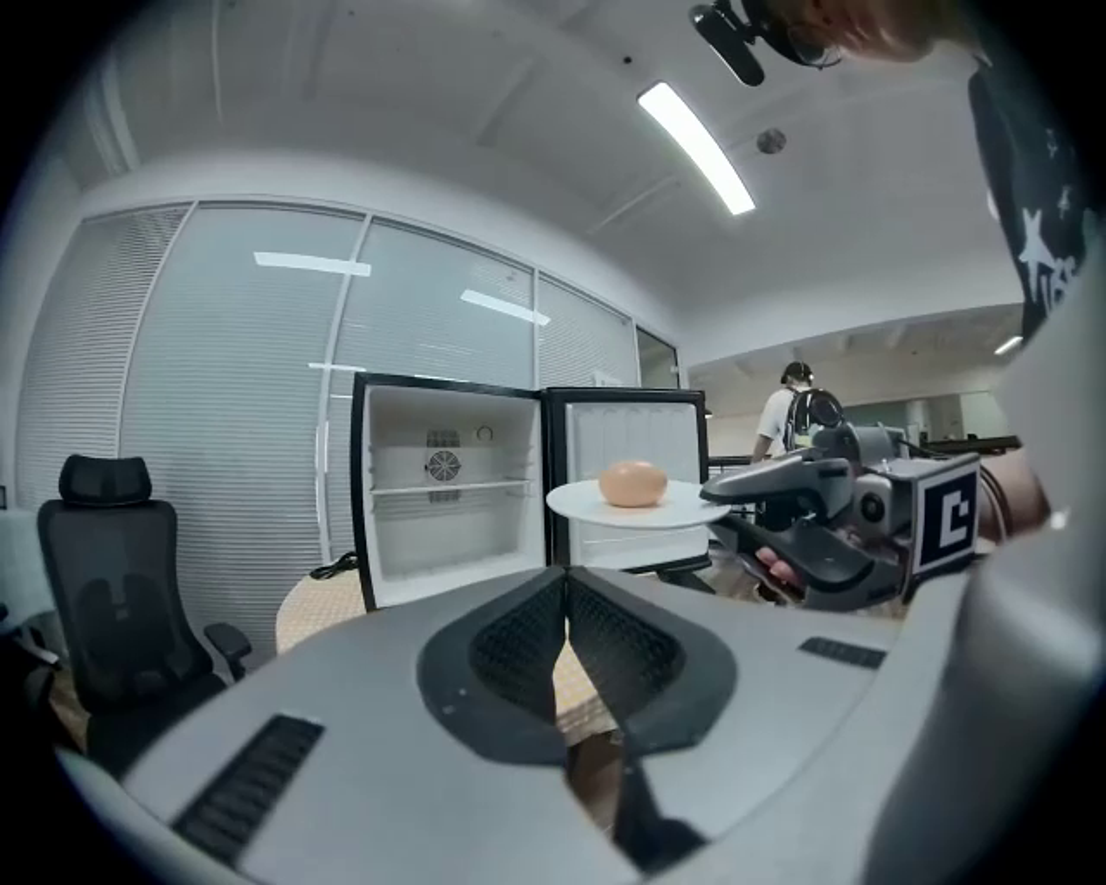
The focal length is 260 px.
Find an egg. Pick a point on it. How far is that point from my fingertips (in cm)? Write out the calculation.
Where the fingertips would meet: pixel (572, 561), depth: about 11.0 cm
Egg: pixel (635, 483), depth: about 20.7 cm
Ahead = object depth - fingertip depth = 20.7 - 11.0 = 9.7 cm
Right of the fingertips: about 5.8 cm
Down from the fingertips: about -1.9 cm
Distance = sqrt(ahead^2 + right^2 + down^2) = sqrt(9.7^2 + 5.8^2 + (-1.9)^2) = 11.5 cm
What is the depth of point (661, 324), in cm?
261.4
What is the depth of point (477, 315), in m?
1.374
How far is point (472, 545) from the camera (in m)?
0.705
